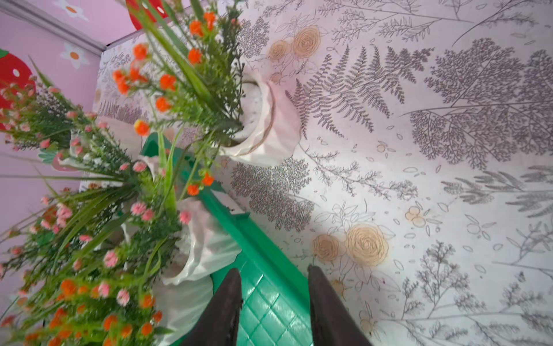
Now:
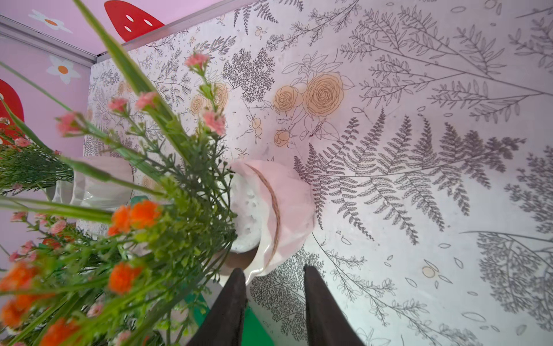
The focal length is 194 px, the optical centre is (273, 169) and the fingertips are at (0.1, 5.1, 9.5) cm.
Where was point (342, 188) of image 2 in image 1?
[321, 105]
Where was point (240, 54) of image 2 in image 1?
[242, 23]
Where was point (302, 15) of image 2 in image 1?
out of view
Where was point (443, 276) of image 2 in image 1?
[390, 148]
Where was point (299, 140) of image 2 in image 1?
[289, 78]
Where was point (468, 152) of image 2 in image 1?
[402, 62]
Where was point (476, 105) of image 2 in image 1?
[405, 32]
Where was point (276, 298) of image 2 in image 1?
[271, 203]
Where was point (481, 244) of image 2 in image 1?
[412, 120]
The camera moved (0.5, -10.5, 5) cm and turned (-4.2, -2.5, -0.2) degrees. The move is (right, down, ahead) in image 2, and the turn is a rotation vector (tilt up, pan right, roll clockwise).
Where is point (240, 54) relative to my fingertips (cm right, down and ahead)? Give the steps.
In image 1: (242, 23)
Lens distortion: small, but non-square pixels can throw off triangulation
Depth by eye ≈ 24.8 cm
Right of the camera ≈ -4.2 cm
Down from the camera ≈ -13.8 cm
Offset = (right, down, depth) − fingertips = (-4.2, -13.8, 24.8) − (0.1, 5.1, 9.5) = (-4.3, -18.9, 15.3) cm
Is that point where the fingertips would close? no
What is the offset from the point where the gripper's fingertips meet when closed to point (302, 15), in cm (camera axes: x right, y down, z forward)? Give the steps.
In image 1: out of view, so can't triangulate
Depth by eye ≈ 20.6 cm
Right of the camera ≈ 3.1 cm
Down from the camera ≈ -15.2 cm
Offset = (right, down, depth) − fingertips = (3.1, -15.2, 20.6) − (0.1, 5.1, 9.5) = (3.0, -20.3, 11.1) cm
Is that point where the fingertips would close? no
